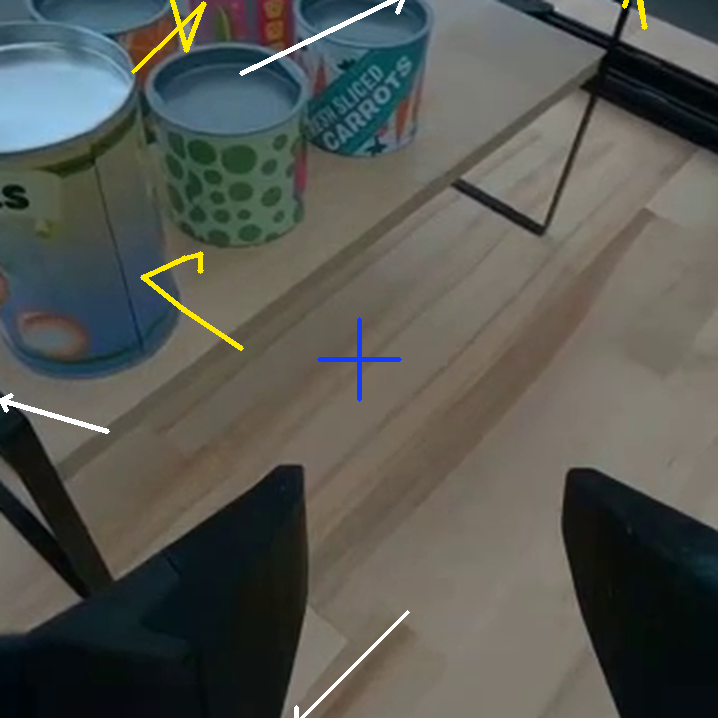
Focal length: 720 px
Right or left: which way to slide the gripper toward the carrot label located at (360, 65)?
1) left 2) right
1)
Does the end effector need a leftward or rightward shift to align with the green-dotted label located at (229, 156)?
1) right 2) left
2)
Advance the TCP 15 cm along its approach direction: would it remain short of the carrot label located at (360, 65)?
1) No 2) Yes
2)
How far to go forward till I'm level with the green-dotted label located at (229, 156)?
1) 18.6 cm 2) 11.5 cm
1)
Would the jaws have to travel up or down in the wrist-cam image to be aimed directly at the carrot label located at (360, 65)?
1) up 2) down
1)
